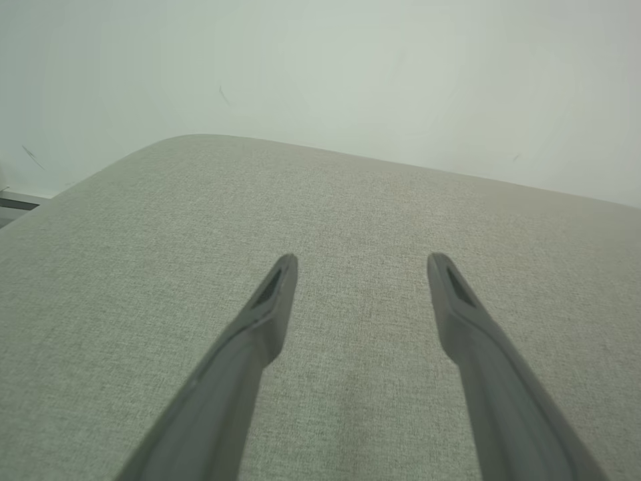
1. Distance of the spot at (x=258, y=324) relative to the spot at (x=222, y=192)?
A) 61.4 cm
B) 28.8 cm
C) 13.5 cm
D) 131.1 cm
B
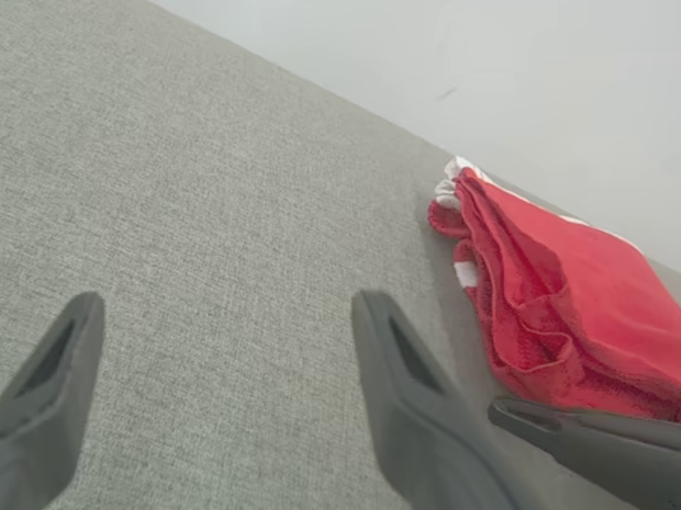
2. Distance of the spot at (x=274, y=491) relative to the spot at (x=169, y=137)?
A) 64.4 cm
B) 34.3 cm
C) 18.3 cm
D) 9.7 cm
C
